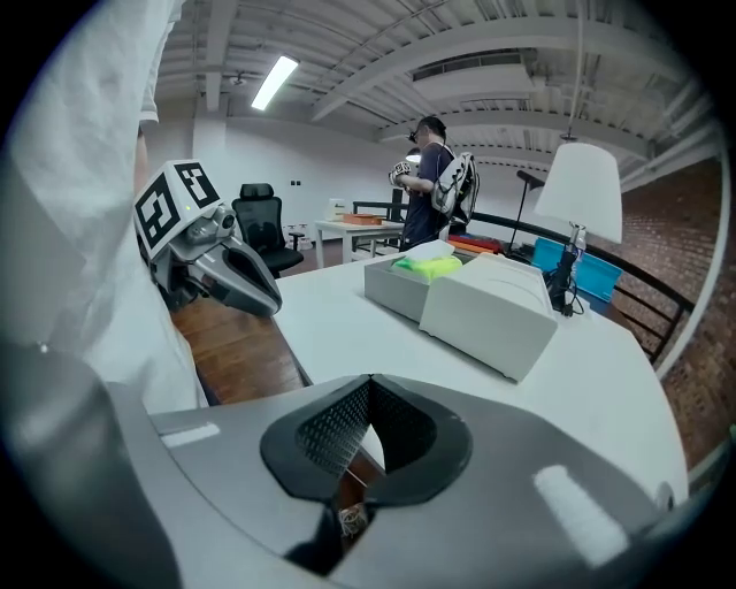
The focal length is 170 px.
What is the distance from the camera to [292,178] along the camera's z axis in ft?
9.337

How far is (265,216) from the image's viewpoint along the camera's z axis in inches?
61.13

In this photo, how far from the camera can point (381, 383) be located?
0.092 metres

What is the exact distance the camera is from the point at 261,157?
234.1 centimetres

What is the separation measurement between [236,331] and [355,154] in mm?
4151

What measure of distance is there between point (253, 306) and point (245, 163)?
3662 mm

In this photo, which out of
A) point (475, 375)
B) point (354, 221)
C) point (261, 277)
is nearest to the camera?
point (475, 375)

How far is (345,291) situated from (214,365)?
1.212 m

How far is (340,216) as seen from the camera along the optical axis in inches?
62.43

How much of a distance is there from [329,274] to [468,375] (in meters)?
0.334

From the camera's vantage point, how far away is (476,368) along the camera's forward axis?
0.172m

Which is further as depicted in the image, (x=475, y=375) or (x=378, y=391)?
(x=475, y=375)

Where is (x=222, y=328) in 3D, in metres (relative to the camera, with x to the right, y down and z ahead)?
(-1.224, 0.310, 1.173)

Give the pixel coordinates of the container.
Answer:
(398, 288)

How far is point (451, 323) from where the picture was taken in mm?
194

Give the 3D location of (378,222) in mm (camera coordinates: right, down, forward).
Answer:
(83, -612, 1482)

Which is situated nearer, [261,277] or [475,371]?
[475,371]

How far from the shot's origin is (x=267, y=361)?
3.206ft
